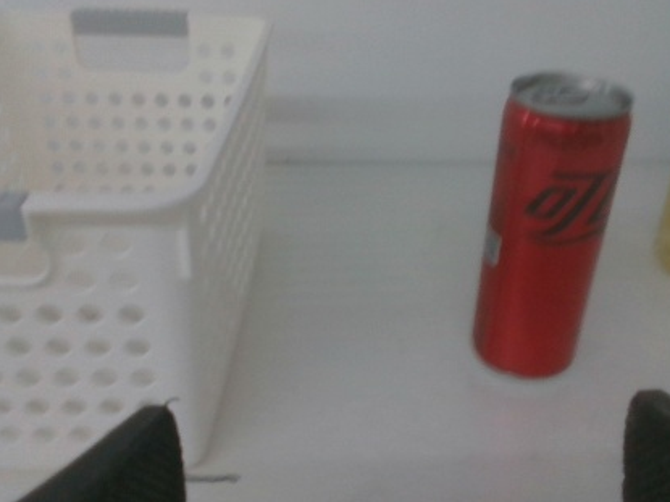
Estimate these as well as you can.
At what distance from the camera does the can at (548,225) appear?
(1) 7 in (2) 13 in
Answer: 2
Is the gripper currently to the right of the can at (548,225), so that it must move left?
(1) Yes (2) No
Answer: 2
